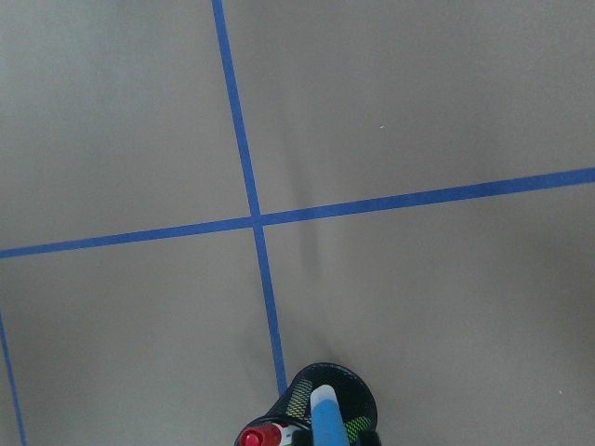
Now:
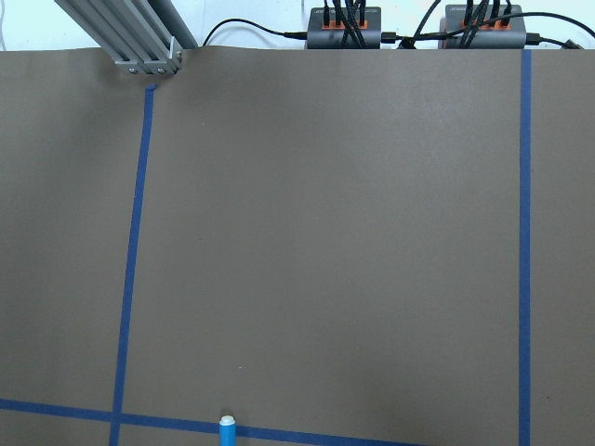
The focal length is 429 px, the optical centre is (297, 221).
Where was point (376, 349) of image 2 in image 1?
[575, 44]
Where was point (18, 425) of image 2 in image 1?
[167, 251]
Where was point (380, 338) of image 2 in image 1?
[578, 26]
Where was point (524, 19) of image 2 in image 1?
out of view
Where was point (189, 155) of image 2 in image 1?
out of view
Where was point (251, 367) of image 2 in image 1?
[396, 123]
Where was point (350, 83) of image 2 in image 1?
out of view
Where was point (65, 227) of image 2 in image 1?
[148, 35]
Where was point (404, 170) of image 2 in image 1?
out of view
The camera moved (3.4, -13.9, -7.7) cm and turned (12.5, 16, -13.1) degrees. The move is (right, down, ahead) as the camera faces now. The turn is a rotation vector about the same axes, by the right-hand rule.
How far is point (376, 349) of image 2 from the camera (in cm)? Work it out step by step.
Same point in image 1: (575, 44)
Lens distortion: small
With the camera's turn undone = (575, 44) rotated by (-12.5, -16, 13.1) degrees = (437, 204)
Shift in y = 204 - 349 = -145 px
Pixels from centre = 204 - 221 = -17 px
Depth = (focal length * move down - pixels from centre * move ahead) / shift = (429 * (-13.9) - (-17) * (-7.7)) / (-145) = (-5963.1 - 130.9) / (-145) = -6094 / (-145) = 42.0 cm
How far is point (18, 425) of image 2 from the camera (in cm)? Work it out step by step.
Same point in image 1: (167, 251)
Lens distortion: small
With the camera's turn undone = (167, 251) rotated by (-12.5, -16, 13.1) degrees = (-3, 307)
Shift in y = 307 - 425 = -118 px
Pixels from centre = 307 - 221 = 86 px
Depth = (focal length * move down - pixels from centre * move ahead) / shift = (429 * (-13.9) - 86 * (-7.7)) / (-118) = (-5963.1 - (-662.2)) / (-118) = -5300.9 / (-118) = 44.9 cm
